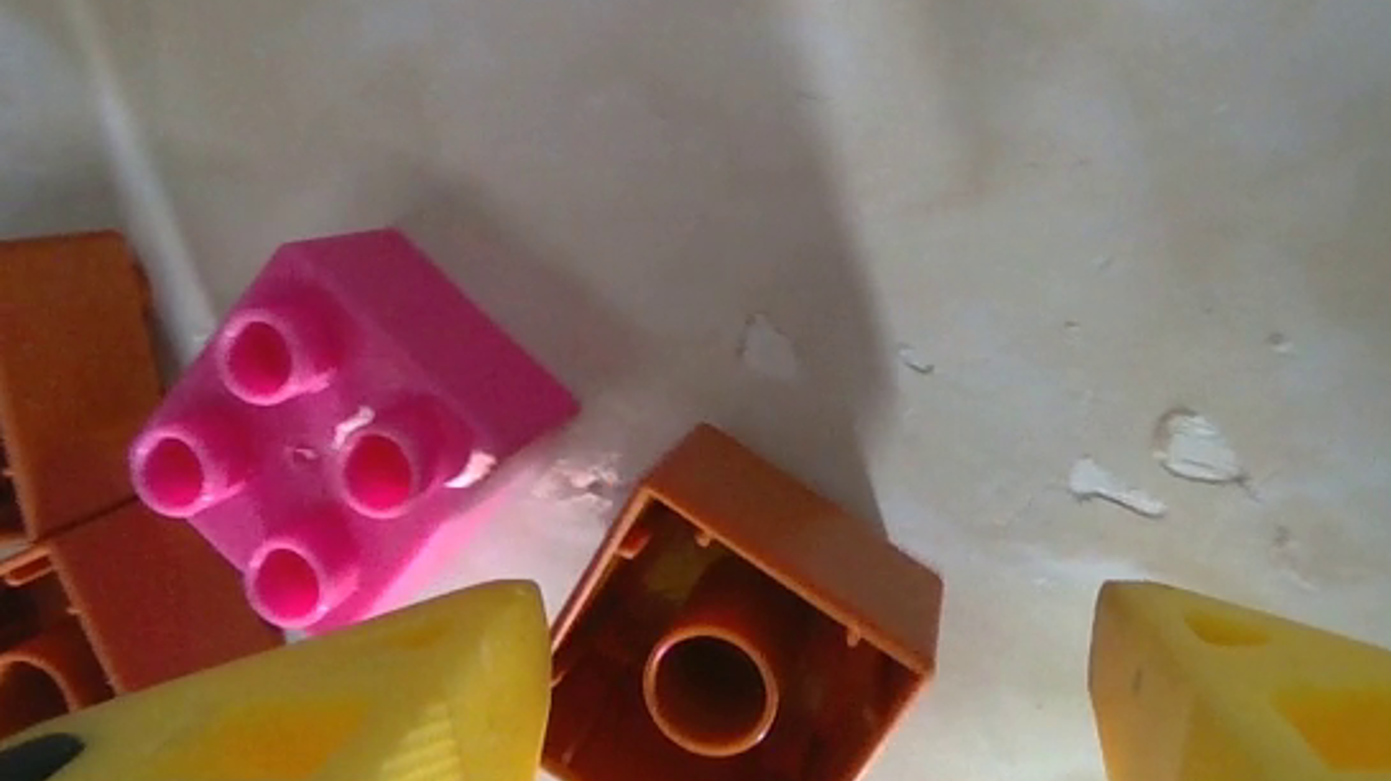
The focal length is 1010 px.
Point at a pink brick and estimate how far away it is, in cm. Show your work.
Location: (353, 389)
Endpoints: (225, 322), (439, 526)
Apparent size = sqrt((439 - 225)^2 + (526 - 322)^2) = 296 px
Physical size ≈ 2.9 cm
Depth = focal length * physical size / apparent size = 1010 * 2.9 / 296 = 9.9 cm
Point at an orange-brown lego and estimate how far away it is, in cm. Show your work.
Location: (77, 345)
Endpoints: (80, 236), (80, 519)
Apparent size = 519 - 236 = 283 px
Physical size ≈ 3.2 cm
Depth = focal length * physical size / apparent size = 1010 * 3.2 / 283 = 11.4 cm
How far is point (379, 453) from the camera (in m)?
0.097
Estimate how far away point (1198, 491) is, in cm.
10.7
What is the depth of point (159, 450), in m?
0.101
